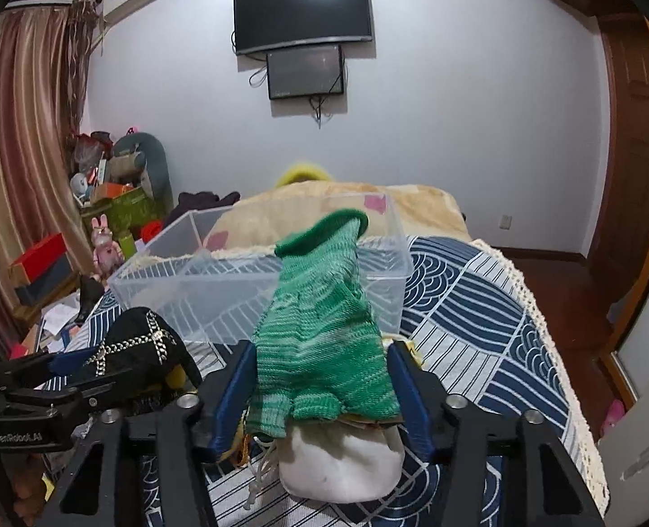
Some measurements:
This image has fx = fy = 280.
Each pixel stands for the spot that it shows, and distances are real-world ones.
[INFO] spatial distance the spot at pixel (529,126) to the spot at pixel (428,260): 1678 mm
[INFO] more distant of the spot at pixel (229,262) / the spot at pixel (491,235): The spot at pixel (491,235)
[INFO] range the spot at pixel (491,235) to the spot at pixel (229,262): 1728 mm
